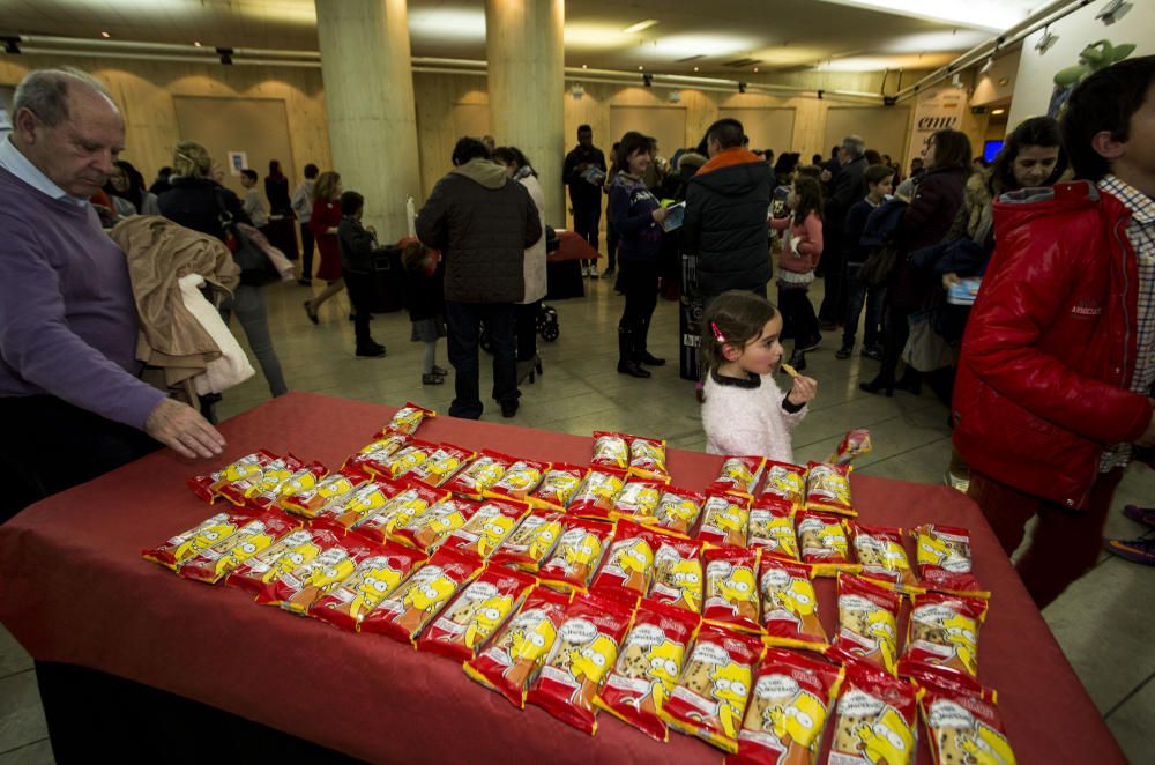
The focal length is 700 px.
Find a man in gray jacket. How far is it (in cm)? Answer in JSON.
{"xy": [479, 267], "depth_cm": 400.0}
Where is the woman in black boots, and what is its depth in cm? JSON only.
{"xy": [635, 251], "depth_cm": 494.0}
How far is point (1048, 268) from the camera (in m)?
2.058
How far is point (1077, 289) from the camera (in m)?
2.083
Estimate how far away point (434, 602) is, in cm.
183.1
